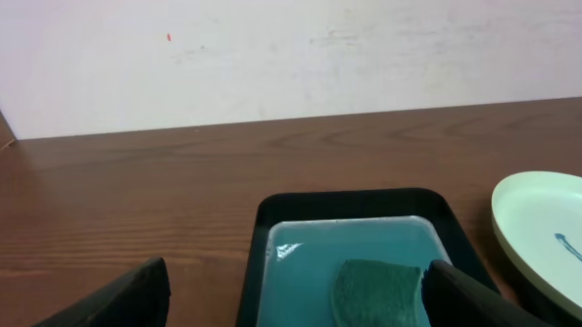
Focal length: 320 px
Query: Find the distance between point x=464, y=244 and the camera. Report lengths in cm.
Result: Around 27.1 cm.
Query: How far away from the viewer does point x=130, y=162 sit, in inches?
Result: The camera is 20.5 in from point x=130, y=162.
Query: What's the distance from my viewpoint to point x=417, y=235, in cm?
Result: I'd say 32.2 cm.
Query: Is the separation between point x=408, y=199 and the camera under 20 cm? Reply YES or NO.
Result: NO
